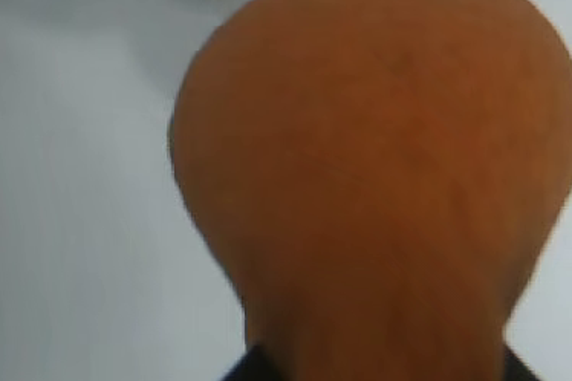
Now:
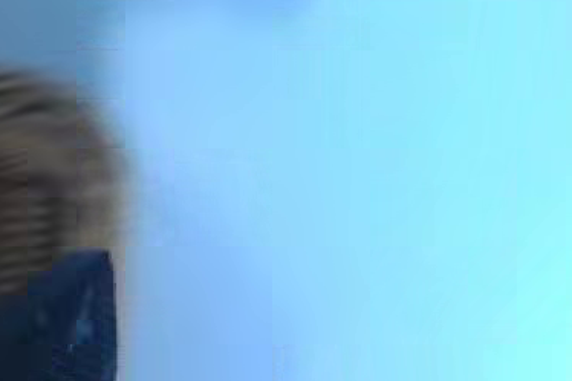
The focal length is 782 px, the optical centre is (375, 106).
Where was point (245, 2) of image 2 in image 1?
out of view
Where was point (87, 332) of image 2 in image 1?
on the gripper
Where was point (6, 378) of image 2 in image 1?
on the gripper
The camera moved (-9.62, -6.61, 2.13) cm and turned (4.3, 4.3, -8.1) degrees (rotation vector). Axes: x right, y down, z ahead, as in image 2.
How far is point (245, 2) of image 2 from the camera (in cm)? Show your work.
Match in image 1: out of view, so can't triangulate
Estimated depth ~ 29.3 cm
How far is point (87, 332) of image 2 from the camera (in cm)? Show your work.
Match in image 1: it moves with the camera, so can't triangulate
Estimated depth ~ 10.8 cm
